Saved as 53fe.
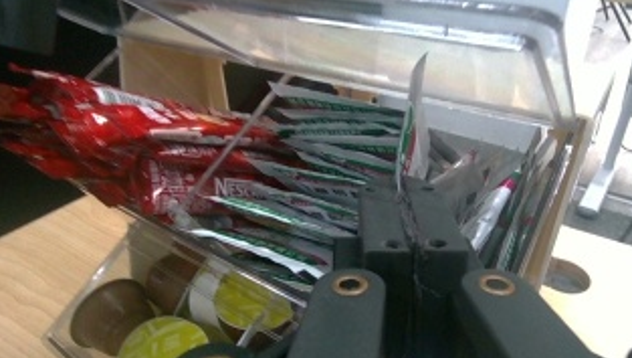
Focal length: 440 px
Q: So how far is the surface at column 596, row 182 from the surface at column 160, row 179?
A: ~1849 mm
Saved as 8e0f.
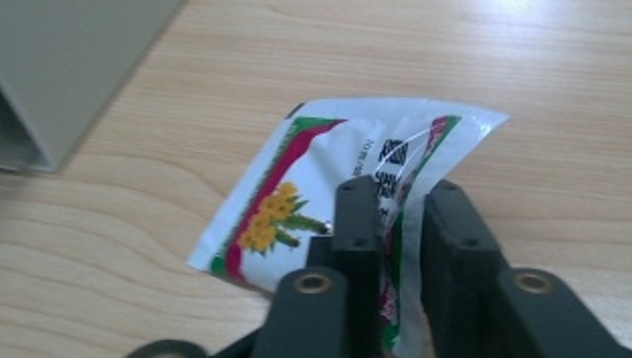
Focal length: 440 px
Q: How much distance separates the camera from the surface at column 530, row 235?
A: ~129 mm
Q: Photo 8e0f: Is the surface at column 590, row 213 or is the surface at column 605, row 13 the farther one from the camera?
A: the surface at column 605, row 13
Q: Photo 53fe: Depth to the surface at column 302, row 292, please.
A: ~145 mm
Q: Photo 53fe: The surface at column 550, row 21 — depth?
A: ~68 mm
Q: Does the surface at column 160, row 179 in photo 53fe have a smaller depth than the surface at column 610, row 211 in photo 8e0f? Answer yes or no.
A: no
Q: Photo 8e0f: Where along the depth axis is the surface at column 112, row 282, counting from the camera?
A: ~145 mm
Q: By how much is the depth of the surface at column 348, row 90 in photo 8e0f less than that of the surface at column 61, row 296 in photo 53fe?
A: 261 mm
